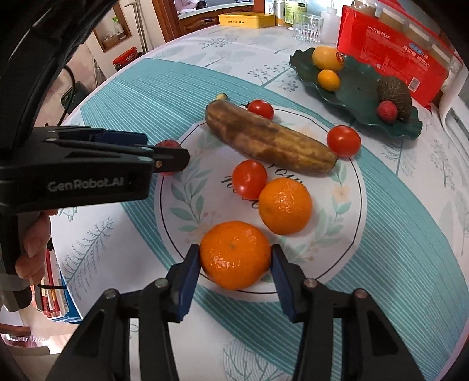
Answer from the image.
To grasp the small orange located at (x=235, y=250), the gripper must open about 4.5 cm.
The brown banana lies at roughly 14.0 cm from the camera.
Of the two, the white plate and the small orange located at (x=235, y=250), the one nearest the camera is the small orange.
